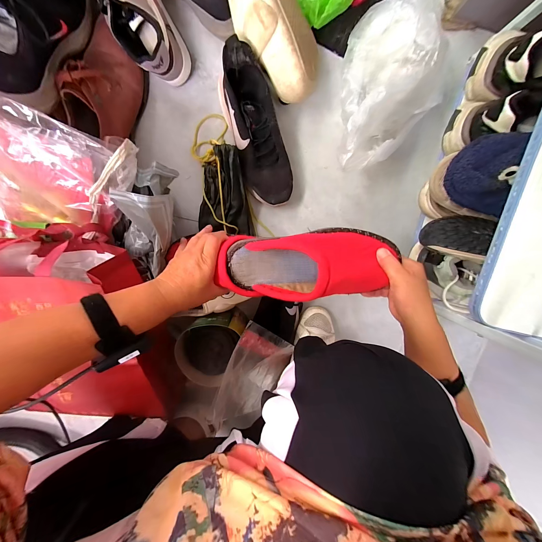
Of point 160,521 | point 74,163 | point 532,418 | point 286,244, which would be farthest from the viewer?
point 532,418

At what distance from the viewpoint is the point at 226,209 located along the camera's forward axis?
0.484 metres

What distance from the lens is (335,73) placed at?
46.6 centimetres

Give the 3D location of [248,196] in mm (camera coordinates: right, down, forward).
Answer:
(-48, -161, 507)

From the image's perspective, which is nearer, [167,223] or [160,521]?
[160,521]

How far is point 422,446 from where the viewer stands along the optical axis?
0.195 m

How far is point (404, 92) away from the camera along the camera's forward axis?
38.0 cm

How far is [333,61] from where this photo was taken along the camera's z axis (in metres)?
0.469

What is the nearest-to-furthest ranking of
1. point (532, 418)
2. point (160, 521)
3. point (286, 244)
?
point (160, 521)
point (286, 244)
point (532, 418)

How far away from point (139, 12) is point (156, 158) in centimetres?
21.4

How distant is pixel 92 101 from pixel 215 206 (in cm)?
26.2

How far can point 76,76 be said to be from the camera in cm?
37.9

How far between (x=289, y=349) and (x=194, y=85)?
1.887ft

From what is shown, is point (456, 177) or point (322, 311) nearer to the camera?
point (456, 177)

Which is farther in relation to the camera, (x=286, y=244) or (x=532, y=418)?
(x=532, y=418)

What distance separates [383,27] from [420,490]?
2.007 feet

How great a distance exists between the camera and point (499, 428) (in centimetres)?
50.8

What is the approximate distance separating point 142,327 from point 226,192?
30.0 cm

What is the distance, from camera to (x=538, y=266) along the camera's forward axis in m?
0.301

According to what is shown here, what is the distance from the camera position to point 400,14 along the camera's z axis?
36.6cm

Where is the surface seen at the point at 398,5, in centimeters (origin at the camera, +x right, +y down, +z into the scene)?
(20.1, -41.9, 36.8)

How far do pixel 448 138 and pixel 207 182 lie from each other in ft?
1.537

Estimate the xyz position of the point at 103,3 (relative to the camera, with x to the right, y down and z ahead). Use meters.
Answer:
(-0.261, -0.417, 0.363)
